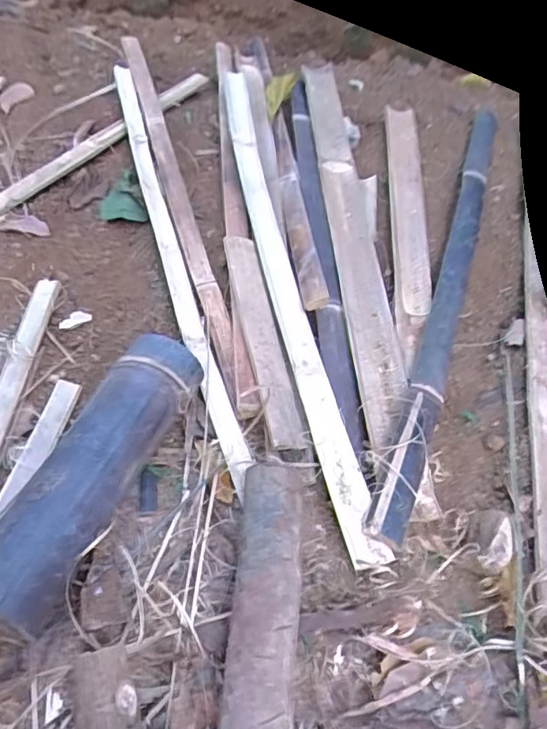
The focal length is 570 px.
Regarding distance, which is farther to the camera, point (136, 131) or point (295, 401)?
point (136, 131)

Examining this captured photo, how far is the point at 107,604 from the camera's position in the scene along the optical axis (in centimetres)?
48.8

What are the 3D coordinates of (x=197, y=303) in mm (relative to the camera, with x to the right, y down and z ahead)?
(-100, -81, 749)

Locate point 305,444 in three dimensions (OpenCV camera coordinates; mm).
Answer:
(35, 87, 618)

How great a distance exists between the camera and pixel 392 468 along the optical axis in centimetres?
60.0

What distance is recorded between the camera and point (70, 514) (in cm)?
50.4

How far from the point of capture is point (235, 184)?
34.69 inches

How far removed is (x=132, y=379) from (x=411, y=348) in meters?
0.359

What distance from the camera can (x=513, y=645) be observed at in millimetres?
513

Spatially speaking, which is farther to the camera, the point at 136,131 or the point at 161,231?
the point at 136,131

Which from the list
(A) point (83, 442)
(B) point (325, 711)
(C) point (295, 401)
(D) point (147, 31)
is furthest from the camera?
(D) point (147, 31)

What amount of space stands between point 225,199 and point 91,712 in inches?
26.66

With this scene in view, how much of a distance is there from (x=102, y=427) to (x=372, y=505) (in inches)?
11.08

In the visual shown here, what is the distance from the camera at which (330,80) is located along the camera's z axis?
1066 mm

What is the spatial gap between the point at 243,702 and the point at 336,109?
37.22 inches

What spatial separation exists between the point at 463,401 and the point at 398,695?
346 millimetres

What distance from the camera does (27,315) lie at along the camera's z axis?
71.0cm

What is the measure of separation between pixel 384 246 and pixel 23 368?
52.6 cm

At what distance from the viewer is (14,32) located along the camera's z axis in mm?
1256

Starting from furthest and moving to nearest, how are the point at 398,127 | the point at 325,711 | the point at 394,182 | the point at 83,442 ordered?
the point at 398,127
the point at 394,182
the point at 83,442
the point at 325,711

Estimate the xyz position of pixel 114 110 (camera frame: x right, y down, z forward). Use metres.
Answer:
(-0.281, -0.450, 1.004)

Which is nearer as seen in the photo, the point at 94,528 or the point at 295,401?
the point at 94,528

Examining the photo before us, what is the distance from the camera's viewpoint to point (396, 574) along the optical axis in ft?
1.810
